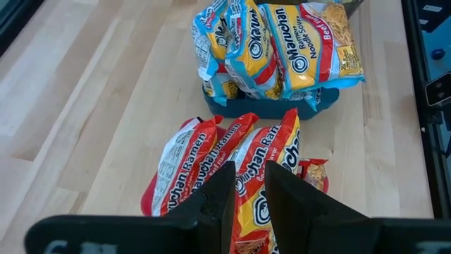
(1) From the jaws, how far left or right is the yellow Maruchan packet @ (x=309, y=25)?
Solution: Right: 9.5 cm.
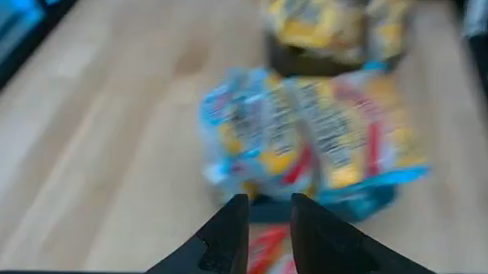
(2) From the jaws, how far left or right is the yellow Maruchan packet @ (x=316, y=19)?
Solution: Right: 10.1 cm.
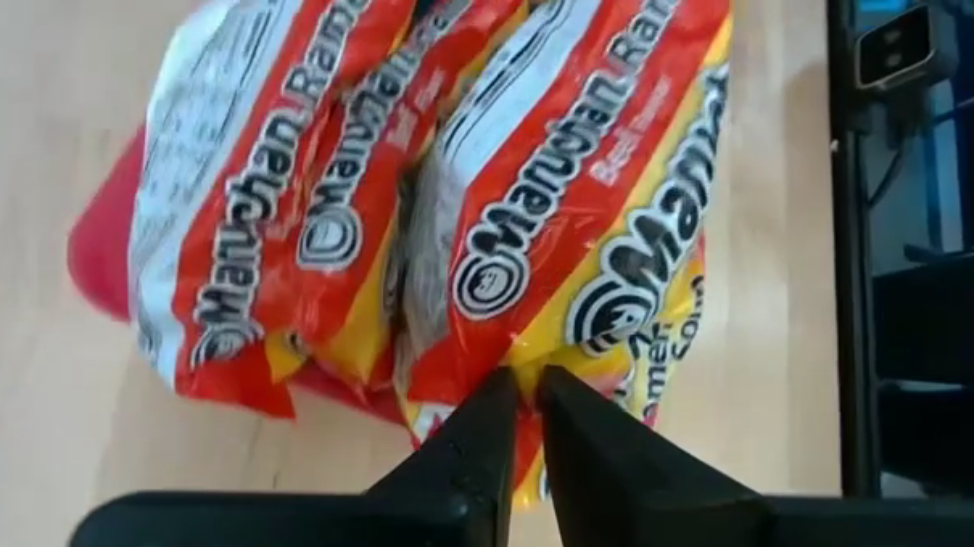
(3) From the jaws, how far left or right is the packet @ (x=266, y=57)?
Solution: Left: 5.3 cm.
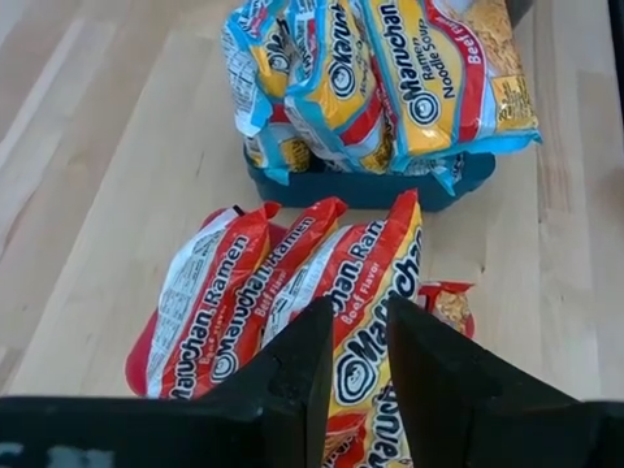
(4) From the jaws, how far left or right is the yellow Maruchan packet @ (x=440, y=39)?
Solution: Right: 7.4 cm.
